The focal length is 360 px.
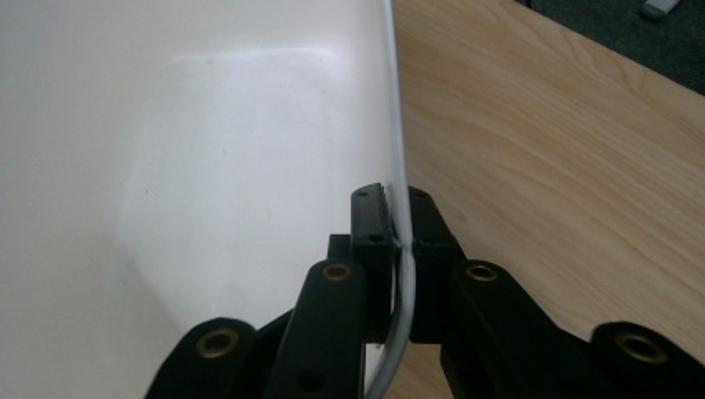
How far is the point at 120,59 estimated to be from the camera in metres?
0.239

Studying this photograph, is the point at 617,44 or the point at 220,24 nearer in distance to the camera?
the point at 220,24

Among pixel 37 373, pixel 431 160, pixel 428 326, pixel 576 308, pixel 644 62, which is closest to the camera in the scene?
pixel 428 326

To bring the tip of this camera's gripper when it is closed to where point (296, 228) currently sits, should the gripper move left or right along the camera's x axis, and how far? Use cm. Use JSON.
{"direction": "left", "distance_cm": 4.2}

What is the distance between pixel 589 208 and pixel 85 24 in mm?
330

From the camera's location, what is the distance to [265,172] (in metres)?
0.235

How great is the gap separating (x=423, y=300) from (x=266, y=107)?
8.21 inches

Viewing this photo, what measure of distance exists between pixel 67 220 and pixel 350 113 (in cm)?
17.7

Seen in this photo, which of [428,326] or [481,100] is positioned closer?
[428,326]

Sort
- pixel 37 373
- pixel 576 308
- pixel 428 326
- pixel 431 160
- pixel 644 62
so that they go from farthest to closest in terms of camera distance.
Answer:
pixel 644 62 → pixel 431 160 → pixel 576 308 → pixel 37 373 → pixel 428 326

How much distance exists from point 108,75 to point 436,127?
0.221 m

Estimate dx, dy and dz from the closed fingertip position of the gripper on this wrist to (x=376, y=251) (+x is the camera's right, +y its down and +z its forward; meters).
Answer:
(-0.004, 0.005, -0.035)

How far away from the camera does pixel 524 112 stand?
0.259 metres

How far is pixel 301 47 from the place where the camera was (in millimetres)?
260

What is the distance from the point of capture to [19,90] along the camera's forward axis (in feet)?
0.629

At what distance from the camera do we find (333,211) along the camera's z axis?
0.219 m

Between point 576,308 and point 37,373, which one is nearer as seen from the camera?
point 37,373

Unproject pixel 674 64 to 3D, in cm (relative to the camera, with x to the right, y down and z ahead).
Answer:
(91.9, -38.5, 102.5)

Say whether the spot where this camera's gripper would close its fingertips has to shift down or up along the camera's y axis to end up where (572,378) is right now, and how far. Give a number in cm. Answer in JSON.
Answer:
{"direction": "down", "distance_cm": 1.7}

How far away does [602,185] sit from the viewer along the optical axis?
0.766ft

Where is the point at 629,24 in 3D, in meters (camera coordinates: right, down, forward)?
(0.848, -0.536, 1.097)

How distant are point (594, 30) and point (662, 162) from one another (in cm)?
112.1

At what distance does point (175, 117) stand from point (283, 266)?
5.39 inches

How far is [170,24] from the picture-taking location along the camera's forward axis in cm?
24.8

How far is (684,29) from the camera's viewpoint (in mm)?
1076

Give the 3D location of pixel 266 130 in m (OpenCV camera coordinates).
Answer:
(-0.058, -0.047, 0.247)

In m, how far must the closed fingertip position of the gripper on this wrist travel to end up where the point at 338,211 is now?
0.108
